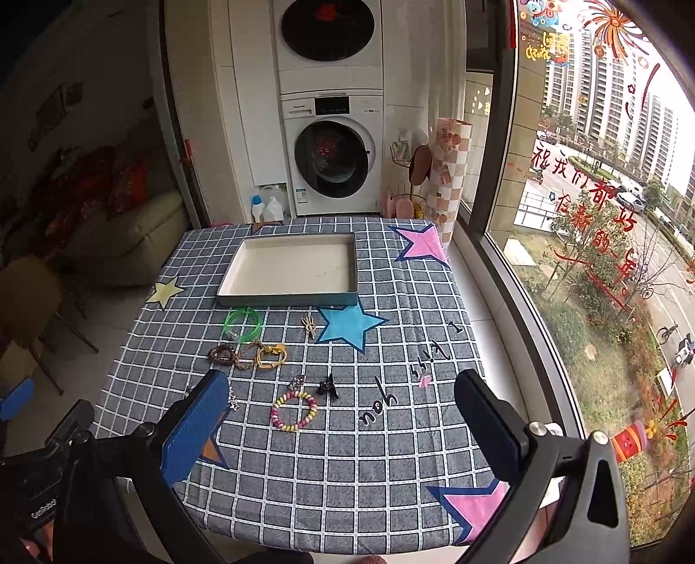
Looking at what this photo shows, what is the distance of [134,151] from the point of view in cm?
128.1

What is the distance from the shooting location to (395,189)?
166.2 cm

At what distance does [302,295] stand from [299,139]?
4.245 ft

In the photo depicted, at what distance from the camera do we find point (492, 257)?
47.25 inches

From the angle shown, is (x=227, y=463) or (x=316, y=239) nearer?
(x=227, y=463)

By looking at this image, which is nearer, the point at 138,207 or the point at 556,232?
the point at 556,232

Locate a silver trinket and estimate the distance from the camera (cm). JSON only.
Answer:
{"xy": [298, 382], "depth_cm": 41.3}

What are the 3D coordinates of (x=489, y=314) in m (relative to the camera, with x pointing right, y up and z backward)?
(0.761, -0.095, -1.216)

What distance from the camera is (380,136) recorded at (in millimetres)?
1399

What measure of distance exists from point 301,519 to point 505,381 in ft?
3.377

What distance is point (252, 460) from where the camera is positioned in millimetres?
325

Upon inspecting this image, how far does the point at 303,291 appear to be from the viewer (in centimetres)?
55.5

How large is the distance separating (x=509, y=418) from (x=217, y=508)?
40.6cm

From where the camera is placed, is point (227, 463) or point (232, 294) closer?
point (227, 463)

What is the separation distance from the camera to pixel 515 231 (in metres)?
1.086

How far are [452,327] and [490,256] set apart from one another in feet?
3.137

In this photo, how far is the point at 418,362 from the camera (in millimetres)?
431

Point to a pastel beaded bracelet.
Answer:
(294, 410)

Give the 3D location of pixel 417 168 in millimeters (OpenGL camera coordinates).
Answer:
(416, 695, -1291)
